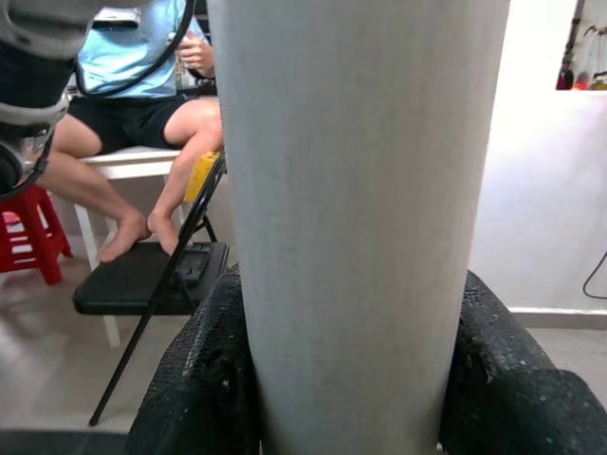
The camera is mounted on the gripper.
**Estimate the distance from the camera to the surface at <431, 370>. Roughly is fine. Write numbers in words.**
Fifty-eight millimetres.

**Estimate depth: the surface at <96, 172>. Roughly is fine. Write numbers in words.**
One thousand twenty-five millimetres.

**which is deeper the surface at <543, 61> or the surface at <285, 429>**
The surface at <543, 61>.

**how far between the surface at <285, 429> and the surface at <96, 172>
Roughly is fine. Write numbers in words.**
One thousand one hundred thirty-four millimetres.

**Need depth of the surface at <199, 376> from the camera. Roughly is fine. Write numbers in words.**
Fifty-eight millimetres.

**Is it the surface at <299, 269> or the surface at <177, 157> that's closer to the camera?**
The surface at <299, 269>.

